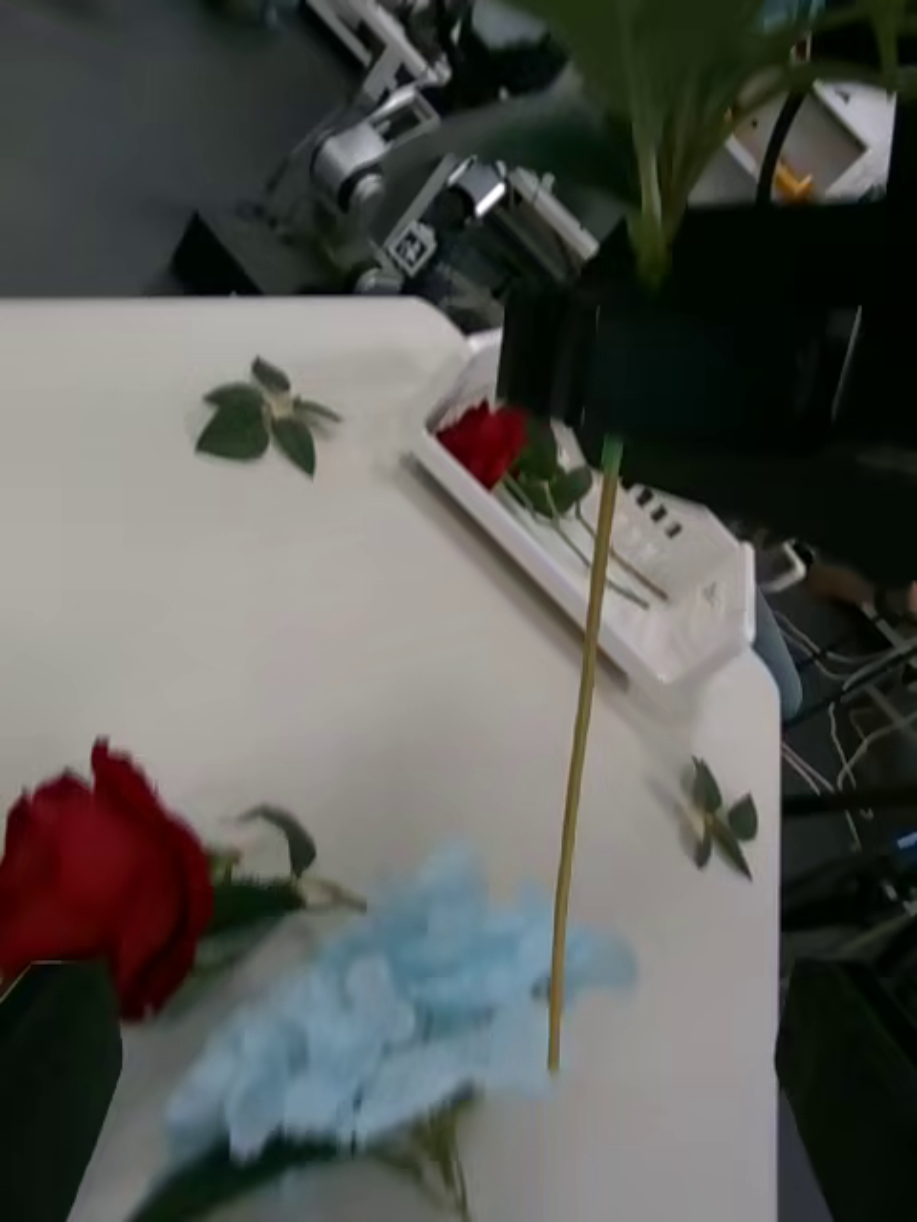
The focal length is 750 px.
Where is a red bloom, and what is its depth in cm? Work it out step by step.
Position in the image: (486, 443)
Edges: (467, 413), (514, 460)
Apparent size = √((514 − 467)² + (460 − 413)²) = 66 px
Real size ≈ 6.3 cm
Depth = focal length × real size / apparent size = 750 × 6.3 / 66 = 71.6 cm
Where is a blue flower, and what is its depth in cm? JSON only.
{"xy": [430, 995], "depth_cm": 24.0}
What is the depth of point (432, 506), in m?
0.684
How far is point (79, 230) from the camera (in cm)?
202.0
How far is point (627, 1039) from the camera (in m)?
0.439
